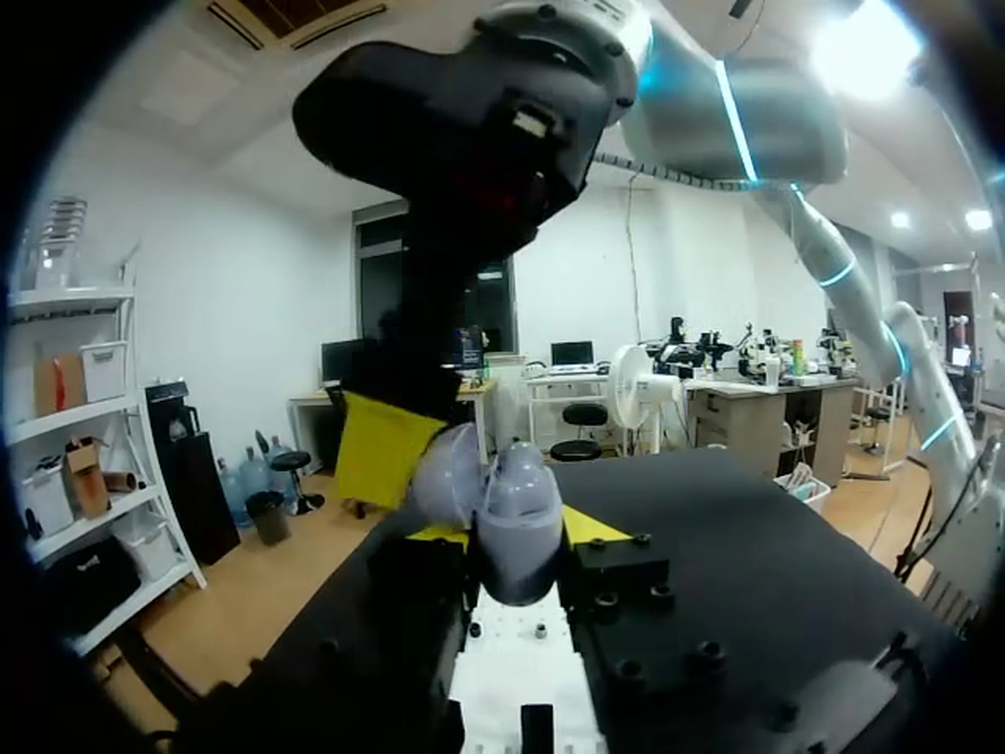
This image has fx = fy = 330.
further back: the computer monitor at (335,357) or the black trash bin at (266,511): computer monitor
